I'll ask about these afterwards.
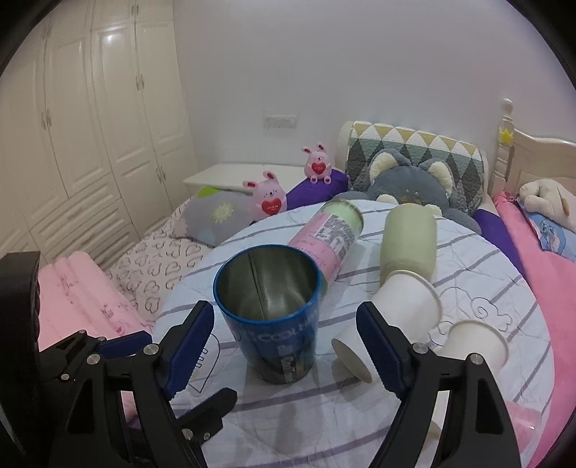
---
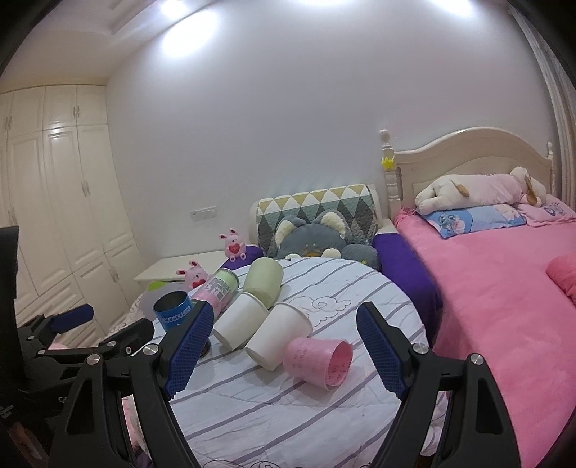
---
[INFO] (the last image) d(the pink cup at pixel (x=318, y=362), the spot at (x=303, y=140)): 123 cm
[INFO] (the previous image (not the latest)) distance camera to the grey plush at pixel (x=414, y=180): 71 cm
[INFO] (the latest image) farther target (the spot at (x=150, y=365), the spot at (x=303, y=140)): The spot at (x=303, y=140)
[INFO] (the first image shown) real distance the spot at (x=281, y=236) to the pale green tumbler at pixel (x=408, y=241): 19 cm
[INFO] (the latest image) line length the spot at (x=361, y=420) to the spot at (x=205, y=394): 21 cm
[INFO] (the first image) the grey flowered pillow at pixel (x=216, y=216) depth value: 105 cm
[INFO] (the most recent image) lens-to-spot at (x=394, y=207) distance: 117 cm
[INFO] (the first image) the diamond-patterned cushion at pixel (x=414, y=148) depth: 78 cm
